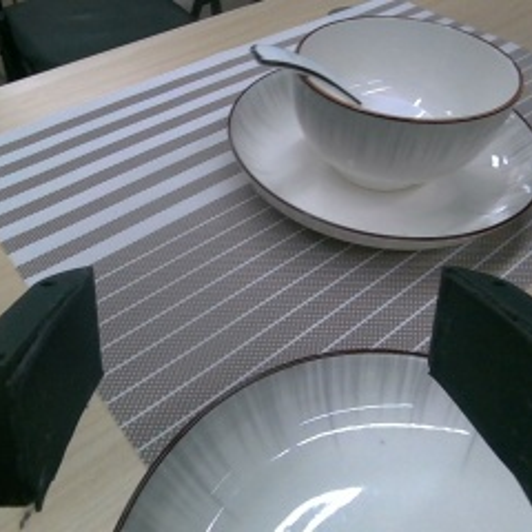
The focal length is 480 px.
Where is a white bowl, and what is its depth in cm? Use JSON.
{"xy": [437, 83], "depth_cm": 29.1}
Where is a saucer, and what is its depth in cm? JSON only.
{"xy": [433, 216], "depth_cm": 27.1}
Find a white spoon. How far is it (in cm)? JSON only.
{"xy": [273, 56], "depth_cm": 22.8}
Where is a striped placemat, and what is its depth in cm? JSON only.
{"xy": [107, 187], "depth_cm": 30.1}
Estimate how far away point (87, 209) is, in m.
0.288
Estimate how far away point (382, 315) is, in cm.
23.7
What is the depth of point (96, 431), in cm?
20.0
